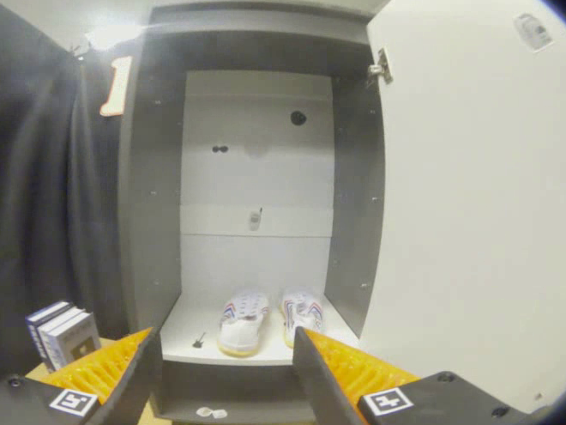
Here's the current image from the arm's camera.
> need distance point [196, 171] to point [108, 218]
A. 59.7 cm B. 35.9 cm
B
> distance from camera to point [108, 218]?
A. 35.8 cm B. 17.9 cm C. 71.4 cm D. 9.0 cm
C
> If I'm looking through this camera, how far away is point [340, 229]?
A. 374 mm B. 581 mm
B
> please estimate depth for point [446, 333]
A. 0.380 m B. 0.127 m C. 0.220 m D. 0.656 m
C
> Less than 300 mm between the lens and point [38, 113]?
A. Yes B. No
B
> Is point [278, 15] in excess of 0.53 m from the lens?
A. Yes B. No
B
